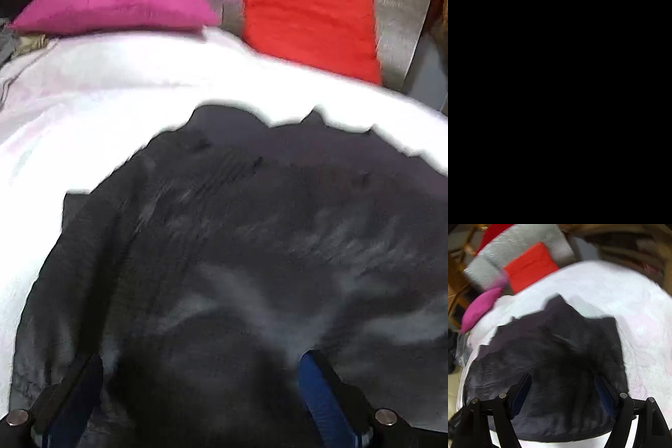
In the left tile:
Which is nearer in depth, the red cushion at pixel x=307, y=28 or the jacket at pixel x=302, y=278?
The jacket.

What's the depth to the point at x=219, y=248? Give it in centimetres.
About 15.4 centimetres.

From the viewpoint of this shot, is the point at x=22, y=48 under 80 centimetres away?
Yes.

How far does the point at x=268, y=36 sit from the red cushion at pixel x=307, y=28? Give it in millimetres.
About 114 millimetres.

